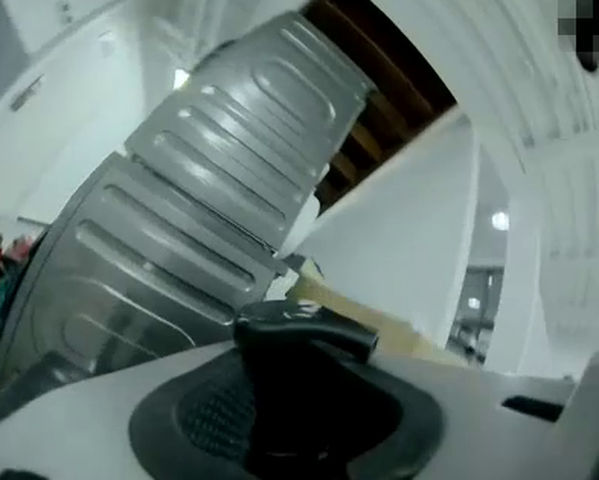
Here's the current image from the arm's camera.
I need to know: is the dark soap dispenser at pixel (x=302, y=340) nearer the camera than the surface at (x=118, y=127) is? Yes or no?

yes

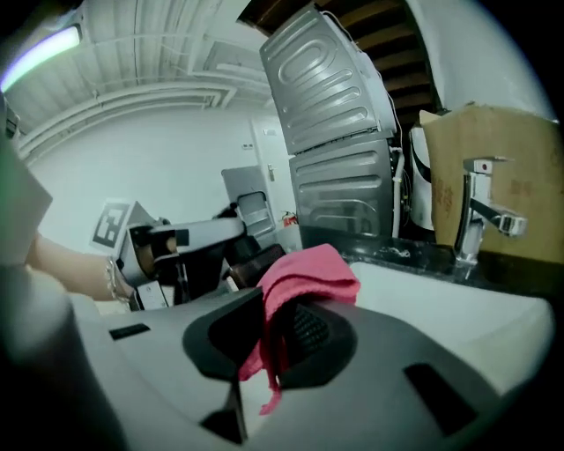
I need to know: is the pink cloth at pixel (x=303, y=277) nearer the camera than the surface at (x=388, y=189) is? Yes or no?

yes

